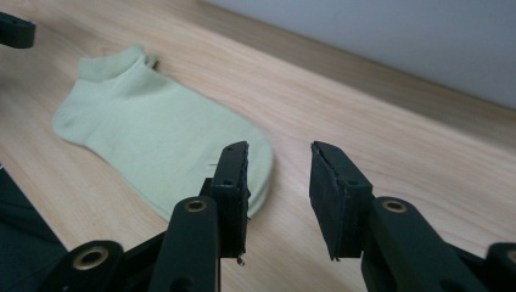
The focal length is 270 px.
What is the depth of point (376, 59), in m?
0.167
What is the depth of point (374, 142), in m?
0.155
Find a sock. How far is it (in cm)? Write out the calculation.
Position in the image: (158, 130)
Endpoints: (133, 187), (198, 93)
Size in the image = √((198 − 133)² + (187 − 93)²) = 114 px
Physical size ≈ 8.1 cm
Distance from the camera = focal length × physical size / size in the image = 270 × 8.1 / 114 = 19.2 cm
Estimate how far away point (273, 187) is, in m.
0.157
